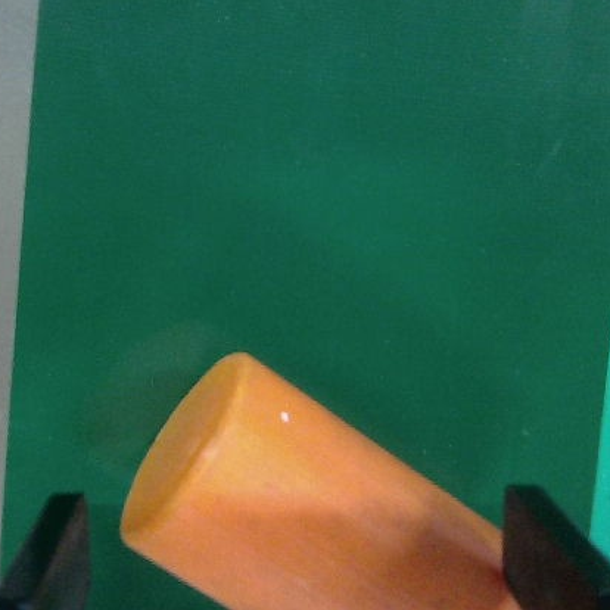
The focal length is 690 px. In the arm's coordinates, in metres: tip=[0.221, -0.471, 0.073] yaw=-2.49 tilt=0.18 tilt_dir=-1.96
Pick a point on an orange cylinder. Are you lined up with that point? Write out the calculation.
Orange cylinder: pixel (264, 501)
Spot straight below the gripper: (290, 504)
Offset right in the image ~ -0.011 m
Offset up in the image ~ 0.012 m
Image right, in the arm's axes = (cos(yaw), sin(yaw)) = (cos(-2.49), sin(-2.49)) = (-0.795, -0.606)
Image up, in the arm's axes = (-sin(yaw), cos(yaw)) = (0.606, -0.795)
Move = offset right * image right + offset up * image up = -0.011 * (-0.795, -0.606) + 0.012 * (0.606, -0.795) = (0.016, -0.003) m
Goal = tip + move = (0.221, -0.471) + (0.016, -0.003) = (0.237, -0.474) m
Length of the move = sqrt(0.016**2 + (-0.003)**2) = 0.016 m
Lined up (within 0.02 m)? 0.016 < 0.02, so yes
